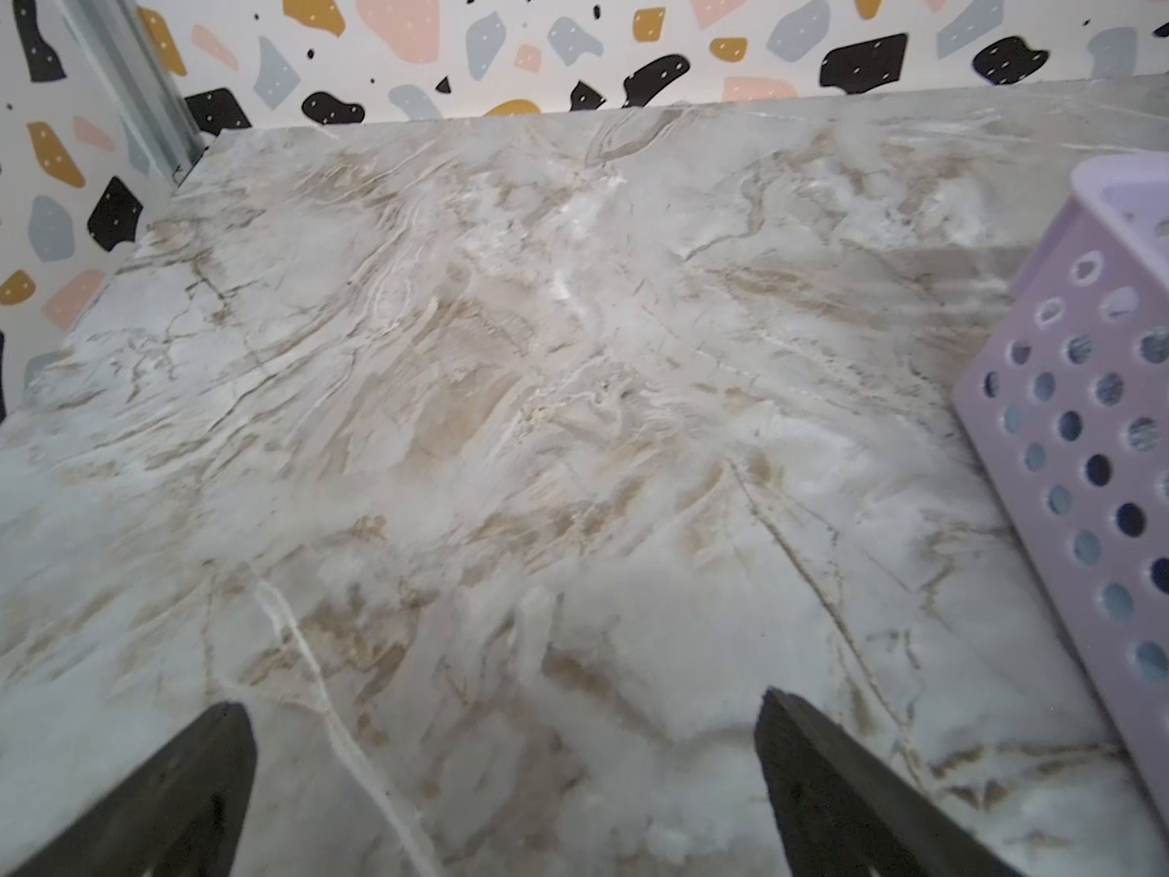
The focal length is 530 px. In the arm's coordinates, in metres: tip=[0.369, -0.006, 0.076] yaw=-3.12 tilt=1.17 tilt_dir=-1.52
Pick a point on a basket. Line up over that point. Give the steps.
Basket: at (1111, 390)
Going straight down, the gripper lands at: (526, 774)
Offset right in the picture ≈ 0.164 m
Offset up in the picture ≈ 0.073 m
Picture right, in the arm's axes = (cos(yaw), sin(yaw)) = (cos(-3.12), sin(-3.12)) = (-1.000, -0.022)
Picture up, in the arm's axes = (-sin(yaw), cos(yaw)) = (0.022, -1.000)
Move = offset right × picture right + offset up × picture up = 0.164 × (-1.000, -0.022) + 0.073 × (0.022, -1.000) = (-0.162, -0.077) m
Goal = tip + move = (0.369, -0.006) + (-0.162, -0.077) = (0.207, -0.083) m
Distance to move = √((-0.162)² + (-0.077)²) = 0.179 m
Lined up to begin with (within 0.02 m)? 0.179 ≥ 0.02, so no
